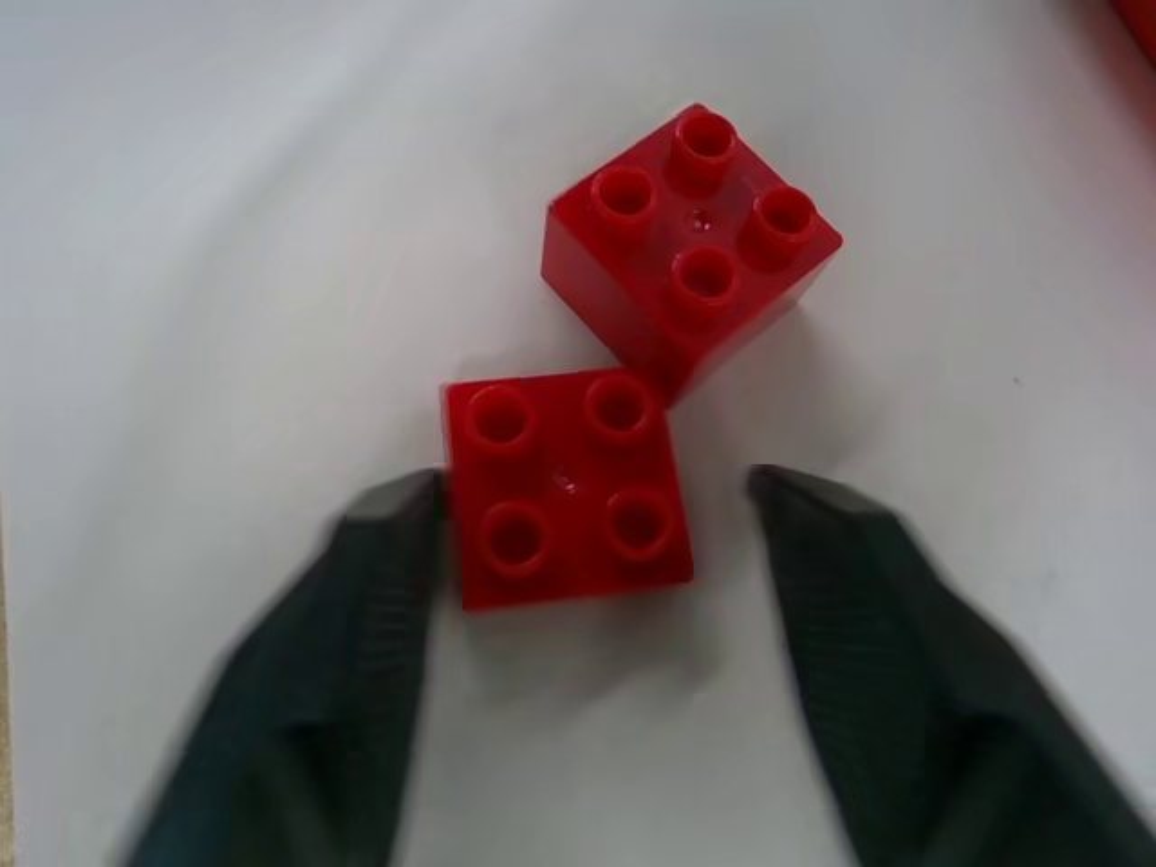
Query: How wide is the small red studded block located at (564, 479) from the gripper's point of view, in inches? Just the number.
Result: 1.2
Query: For this image, determine the depth of the small red studded block located at (564, 479). Give it in inches. Just the number.
Result: 3.7
